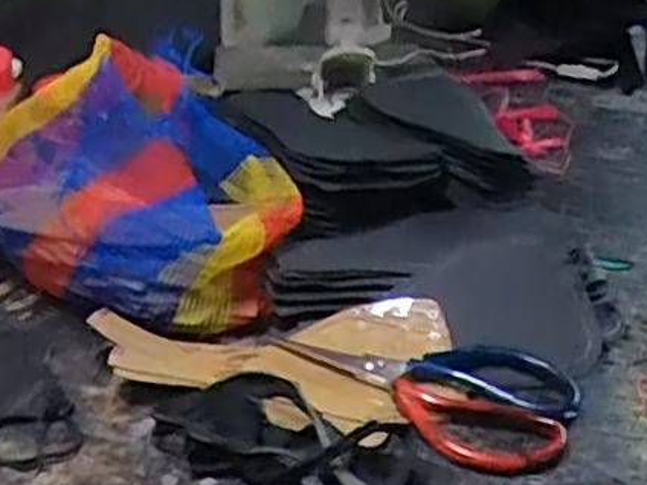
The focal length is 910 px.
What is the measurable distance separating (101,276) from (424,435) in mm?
244

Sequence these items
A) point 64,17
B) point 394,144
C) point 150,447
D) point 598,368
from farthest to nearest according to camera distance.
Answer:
point 64,17, point 394,144, point 598,368, point 150,447

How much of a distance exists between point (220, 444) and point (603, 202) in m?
0.462

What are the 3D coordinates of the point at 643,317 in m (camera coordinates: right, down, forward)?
(0.228, 0.054, 0.637)

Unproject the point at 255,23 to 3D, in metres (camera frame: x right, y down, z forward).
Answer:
(-0.097, -0.313, 1.309)

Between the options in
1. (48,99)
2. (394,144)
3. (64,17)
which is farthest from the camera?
(64,17)

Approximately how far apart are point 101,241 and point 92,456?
0.545 ft

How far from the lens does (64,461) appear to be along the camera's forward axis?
503 mm

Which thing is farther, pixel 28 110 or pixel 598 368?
pixel 28 110

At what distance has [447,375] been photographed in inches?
21.68

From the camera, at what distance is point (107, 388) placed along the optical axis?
566 mm

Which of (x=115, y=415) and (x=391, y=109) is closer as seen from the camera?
(x=115, y=415)

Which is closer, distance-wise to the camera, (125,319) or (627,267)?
(125,319)

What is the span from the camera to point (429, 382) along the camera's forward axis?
548mm

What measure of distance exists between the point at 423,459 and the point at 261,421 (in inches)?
3.63

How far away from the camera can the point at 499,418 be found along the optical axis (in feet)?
1.716

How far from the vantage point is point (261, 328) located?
60.9 cm

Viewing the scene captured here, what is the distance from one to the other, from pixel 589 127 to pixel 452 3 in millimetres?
415

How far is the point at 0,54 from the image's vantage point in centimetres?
73.0

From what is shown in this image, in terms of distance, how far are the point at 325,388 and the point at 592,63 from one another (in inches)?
31.86

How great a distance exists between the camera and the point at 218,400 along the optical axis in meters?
0.513

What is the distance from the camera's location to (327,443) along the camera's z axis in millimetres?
478

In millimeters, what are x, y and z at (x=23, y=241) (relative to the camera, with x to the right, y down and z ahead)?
(-210, -1, 650)
